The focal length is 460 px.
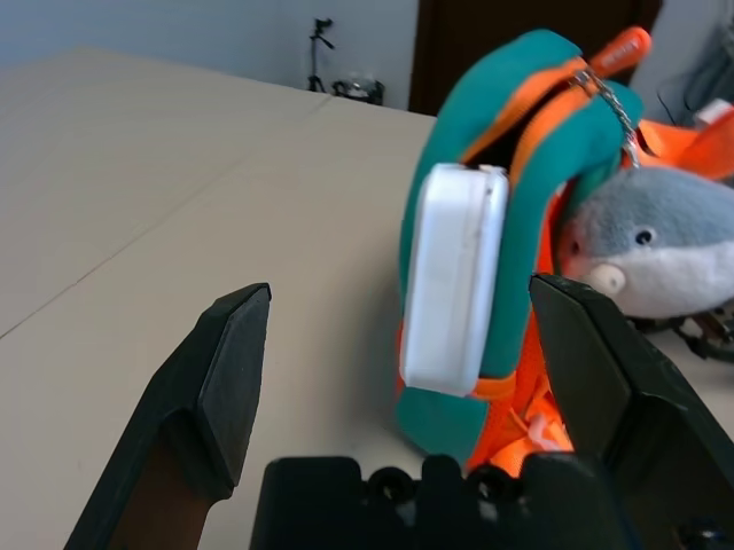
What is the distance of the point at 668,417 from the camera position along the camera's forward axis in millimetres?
72

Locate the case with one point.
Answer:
(453,281)

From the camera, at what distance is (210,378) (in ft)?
0.28

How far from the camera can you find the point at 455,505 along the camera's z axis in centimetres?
6.1

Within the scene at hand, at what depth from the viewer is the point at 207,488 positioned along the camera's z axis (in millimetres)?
86

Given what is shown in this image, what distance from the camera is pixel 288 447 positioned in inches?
12.15

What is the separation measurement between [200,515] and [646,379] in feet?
0.28

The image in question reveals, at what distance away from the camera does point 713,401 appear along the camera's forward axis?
0.36 metres

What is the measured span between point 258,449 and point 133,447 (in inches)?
10.01

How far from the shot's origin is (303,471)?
0.07 metres

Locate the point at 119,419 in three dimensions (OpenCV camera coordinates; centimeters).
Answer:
(-17.5, 10.3, 31.8)

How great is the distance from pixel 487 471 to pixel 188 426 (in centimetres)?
5.0

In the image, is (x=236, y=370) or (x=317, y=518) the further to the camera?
(x=236, y=370)

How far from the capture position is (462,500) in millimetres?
61

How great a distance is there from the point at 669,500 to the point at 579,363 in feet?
0.10

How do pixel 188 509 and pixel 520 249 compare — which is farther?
pixel 520 249

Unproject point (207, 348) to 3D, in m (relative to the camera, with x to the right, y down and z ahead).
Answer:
(-0.033, 0.015, 0.092)
